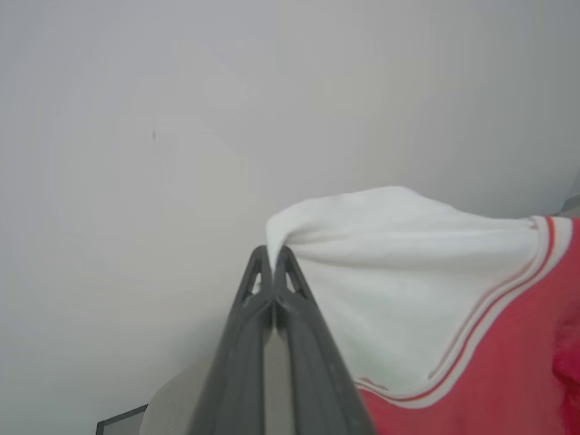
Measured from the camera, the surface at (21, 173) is 12.6 inches away.
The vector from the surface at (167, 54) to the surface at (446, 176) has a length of 18.3 inches.
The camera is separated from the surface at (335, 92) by 15.5 inches.
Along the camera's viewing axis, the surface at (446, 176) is 20.4 inches out.
